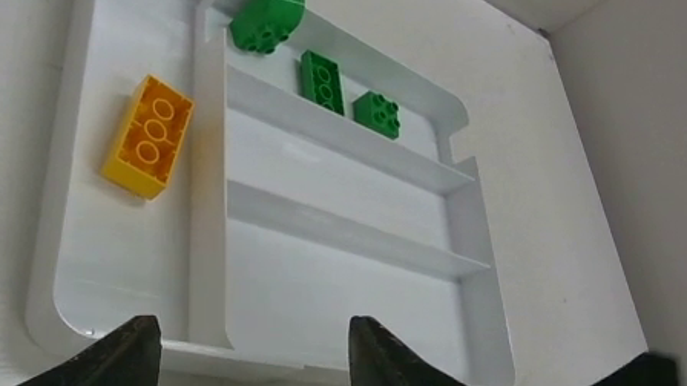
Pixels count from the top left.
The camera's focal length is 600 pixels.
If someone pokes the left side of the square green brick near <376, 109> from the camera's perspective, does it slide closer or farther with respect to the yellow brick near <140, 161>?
farther
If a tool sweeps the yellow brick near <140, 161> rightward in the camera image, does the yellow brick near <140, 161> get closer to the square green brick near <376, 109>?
yes
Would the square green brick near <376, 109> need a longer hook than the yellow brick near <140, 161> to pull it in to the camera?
yes
